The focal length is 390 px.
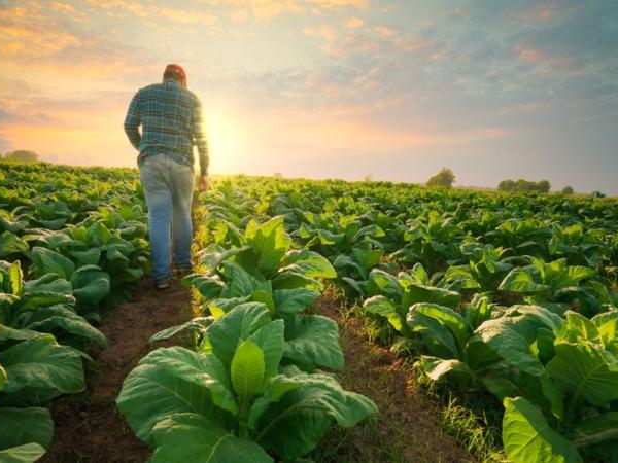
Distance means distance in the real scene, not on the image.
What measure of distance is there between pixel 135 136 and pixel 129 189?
8183mm

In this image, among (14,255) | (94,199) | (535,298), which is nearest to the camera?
(535,298)

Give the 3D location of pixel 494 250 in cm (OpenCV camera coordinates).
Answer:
(225, 23, 475)

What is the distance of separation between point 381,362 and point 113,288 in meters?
2.96

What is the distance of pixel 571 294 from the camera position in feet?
11.7

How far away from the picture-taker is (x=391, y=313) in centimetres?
310

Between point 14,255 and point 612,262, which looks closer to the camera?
point 14,255

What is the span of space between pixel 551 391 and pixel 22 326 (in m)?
3.20

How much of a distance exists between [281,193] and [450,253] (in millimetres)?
7335

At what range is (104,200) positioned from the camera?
8.77 meters

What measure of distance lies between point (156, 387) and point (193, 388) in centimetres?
16

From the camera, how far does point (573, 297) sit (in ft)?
11.7

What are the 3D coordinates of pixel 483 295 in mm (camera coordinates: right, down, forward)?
(1359, 503, 3052)

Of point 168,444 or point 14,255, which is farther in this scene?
point 14,255

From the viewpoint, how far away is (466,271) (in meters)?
4.17

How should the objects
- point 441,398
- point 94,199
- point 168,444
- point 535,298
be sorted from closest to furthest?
point 168,444 < point 441,398 < point 535,298 < point 94,199

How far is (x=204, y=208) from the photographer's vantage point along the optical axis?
8.73 m

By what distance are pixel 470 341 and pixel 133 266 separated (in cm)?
392

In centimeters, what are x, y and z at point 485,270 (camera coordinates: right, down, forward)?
(190, 42, 422)

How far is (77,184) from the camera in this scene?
512 inches

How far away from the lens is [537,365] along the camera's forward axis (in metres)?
2.12

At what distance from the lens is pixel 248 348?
1.51 m
